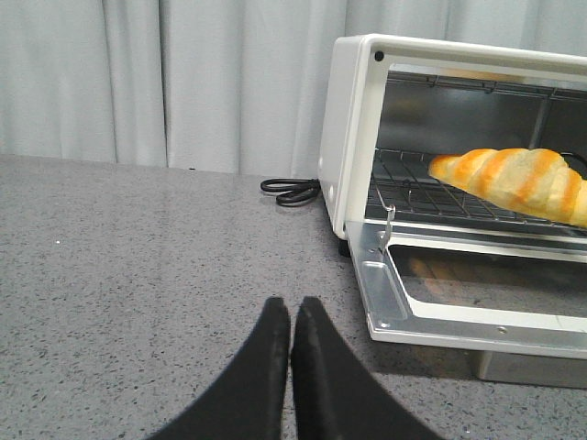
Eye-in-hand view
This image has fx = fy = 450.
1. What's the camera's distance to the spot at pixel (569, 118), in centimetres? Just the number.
54.6
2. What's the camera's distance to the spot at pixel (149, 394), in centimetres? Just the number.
25.2
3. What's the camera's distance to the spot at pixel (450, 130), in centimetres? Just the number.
59.7
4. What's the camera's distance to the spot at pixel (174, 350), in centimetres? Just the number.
28.9
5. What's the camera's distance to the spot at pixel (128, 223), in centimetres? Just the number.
46.8
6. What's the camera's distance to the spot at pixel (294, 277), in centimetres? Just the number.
39.3
